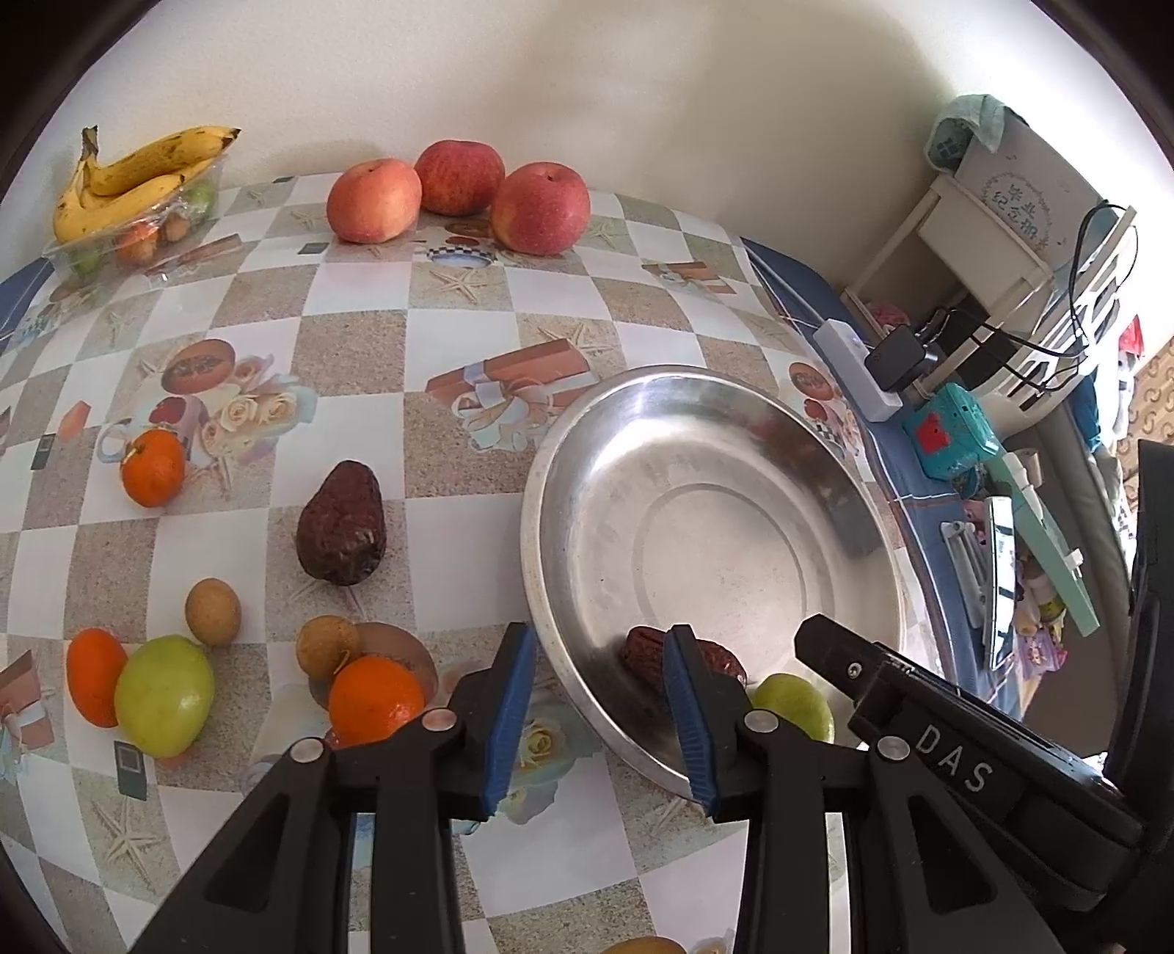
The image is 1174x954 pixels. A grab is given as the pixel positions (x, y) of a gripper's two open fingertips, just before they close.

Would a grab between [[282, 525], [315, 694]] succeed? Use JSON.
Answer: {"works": false, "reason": "slips"}

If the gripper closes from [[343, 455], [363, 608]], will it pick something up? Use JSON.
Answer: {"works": true}

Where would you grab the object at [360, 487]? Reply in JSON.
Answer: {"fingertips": [[291, 518], [414, 536]]}

